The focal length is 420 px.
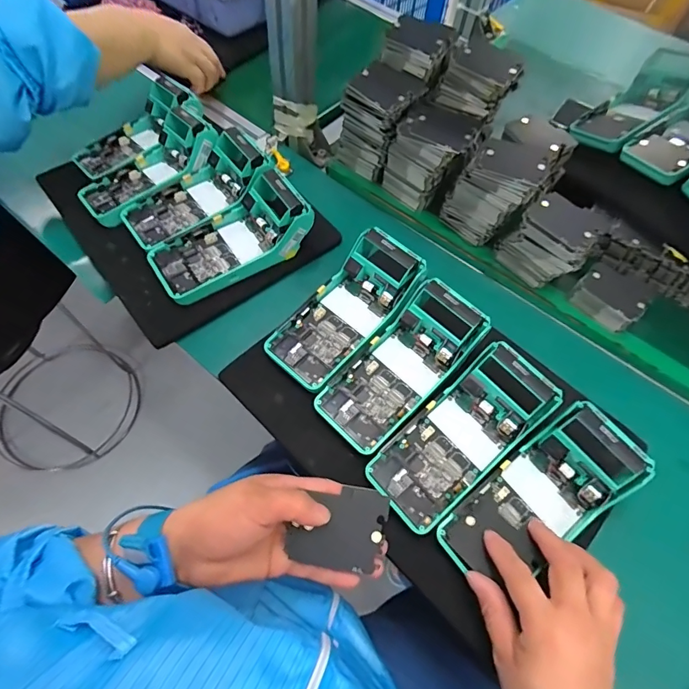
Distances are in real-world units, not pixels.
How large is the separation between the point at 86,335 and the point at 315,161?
2.700 feet

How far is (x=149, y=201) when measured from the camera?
48.9cm

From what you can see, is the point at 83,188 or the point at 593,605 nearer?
the point at 593,605

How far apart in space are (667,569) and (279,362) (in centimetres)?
39.2

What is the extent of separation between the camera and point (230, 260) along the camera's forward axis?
18.33 inches

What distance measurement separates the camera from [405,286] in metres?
0.421

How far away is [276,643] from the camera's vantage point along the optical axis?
22.0 centimetres

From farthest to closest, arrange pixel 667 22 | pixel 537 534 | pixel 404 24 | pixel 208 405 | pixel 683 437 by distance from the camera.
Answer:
pixel 667 22
pixel 208 405
pixel 404 24
pixel 683 437
pixel 537 534

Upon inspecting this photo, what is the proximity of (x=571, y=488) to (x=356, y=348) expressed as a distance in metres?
0.228

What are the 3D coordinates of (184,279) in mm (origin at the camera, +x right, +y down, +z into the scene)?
(-169, -68, 446)

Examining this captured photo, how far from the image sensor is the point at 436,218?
1.715 feet

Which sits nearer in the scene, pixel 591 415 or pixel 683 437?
pixel 591 415

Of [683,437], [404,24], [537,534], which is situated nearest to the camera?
[537,534]

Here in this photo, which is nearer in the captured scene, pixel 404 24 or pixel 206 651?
pixel 206 651

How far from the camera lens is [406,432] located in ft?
1.250

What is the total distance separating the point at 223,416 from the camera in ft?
4.225

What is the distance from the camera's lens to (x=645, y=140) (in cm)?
51.6

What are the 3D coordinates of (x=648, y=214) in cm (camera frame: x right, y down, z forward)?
(36.4, -15.5, 50.5)

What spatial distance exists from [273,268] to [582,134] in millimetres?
427

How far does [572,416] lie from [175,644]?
0.320 meters

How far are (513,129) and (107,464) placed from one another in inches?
45.53

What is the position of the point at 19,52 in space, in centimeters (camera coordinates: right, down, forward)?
(-31.9, -28.7, 41.9)

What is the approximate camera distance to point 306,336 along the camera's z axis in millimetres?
428
